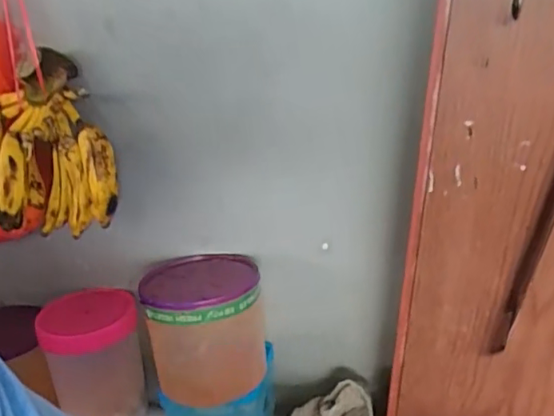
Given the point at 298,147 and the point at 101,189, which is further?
the point at 298,147

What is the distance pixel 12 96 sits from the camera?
675 mm

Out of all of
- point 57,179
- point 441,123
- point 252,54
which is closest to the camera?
point 441,123

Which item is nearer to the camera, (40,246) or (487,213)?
(487,213)

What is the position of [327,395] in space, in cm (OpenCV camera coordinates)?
(6.5, 24.0, 71.4)

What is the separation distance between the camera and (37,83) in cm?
64.7

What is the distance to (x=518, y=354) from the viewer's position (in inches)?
22.24

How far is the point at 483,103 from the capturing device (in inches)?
18.13

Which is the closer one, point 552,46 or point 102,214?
point 552,46

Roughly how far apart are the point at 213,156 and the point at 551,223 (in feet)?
1.796

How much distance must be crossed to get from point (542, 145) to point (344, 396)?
1.329ft

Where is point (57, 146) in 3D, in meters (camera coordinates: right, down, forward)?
(-0.262, -0.073, 0.668)

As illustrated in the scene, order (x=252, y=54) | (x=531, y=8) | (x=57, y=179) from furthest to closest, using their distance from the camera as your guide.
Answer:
1. (x=57, y=179)
2. (x=252, y=54)
3. (x=531, y=8)

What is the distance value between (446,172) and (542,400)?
11.11 inches

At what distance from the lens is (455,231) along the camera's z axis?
1.703 ft

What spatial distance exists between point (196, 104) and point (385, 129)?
0.282 metres

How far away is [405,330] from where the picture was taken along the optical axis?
0.575m

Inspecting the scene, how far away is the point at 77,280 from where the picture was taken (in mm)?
815

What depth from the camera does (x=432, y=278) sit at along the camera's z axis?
54.3 cm

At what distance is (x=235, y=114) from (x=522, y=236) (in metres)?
0.441

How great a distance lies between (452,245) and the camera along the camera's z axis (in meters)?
0.525

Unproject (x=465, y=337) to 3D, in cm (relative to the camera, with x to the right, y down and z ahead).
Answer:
(19.2, 13.1, 56.7)

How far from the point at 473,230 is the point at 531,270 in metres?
0.066
